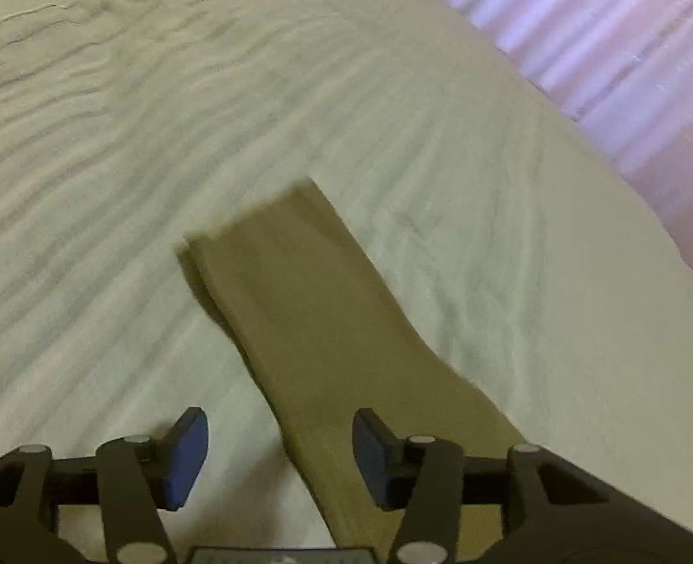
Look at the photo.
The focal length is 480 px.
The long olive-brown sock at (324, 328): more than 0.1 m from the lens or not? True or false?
true

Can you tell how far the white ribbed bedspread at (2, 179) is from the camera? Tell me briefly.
Estimated at 0.138 m.

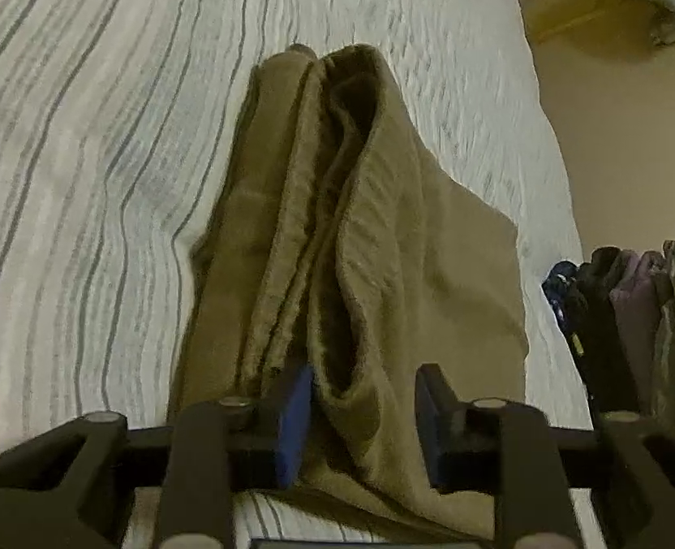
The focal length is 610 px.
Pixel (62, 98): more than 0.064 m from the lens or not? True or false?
true

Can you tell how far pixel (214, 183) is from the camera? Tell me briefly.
Estimated at 0.196 m.

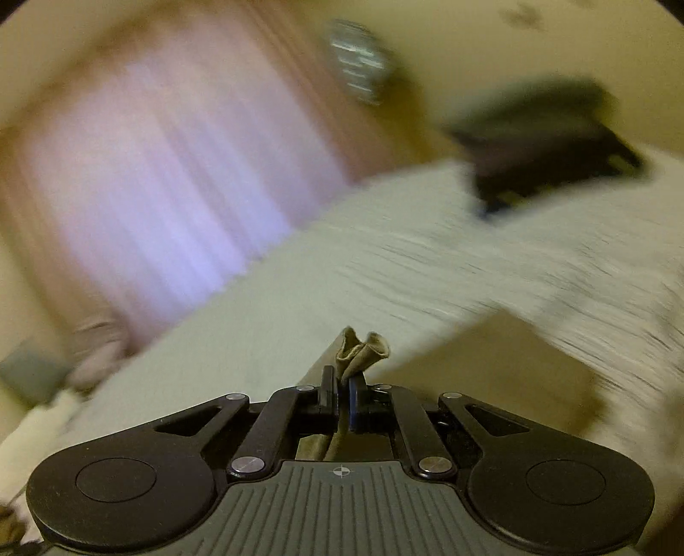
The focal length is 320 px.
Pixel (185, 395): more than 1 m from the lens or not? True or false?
false

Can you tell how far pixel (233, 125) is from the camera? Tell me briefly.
Estimated at 1.712 m.

